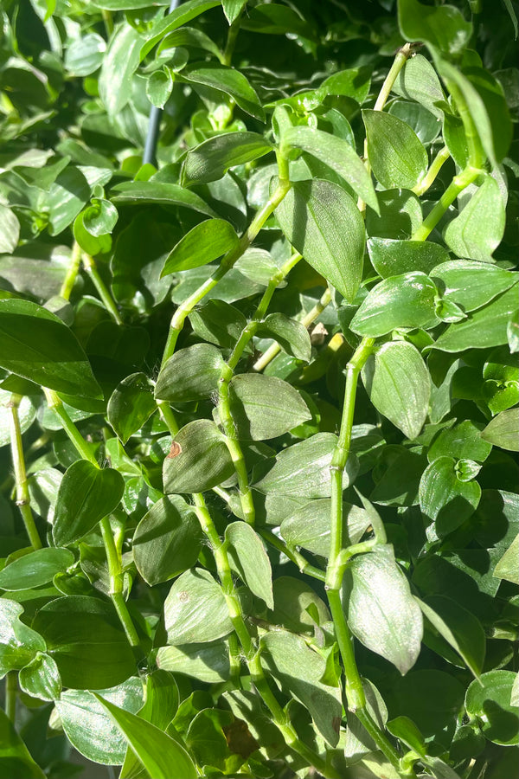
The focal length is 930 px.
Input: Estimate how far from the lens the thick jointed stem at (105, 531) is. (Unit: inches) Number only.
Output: 11.7
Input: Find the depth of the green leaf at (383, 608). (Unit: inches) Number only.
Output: 10.2
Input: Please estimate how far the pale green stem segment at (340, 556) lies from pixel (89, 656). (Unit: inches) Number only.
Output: 3.4
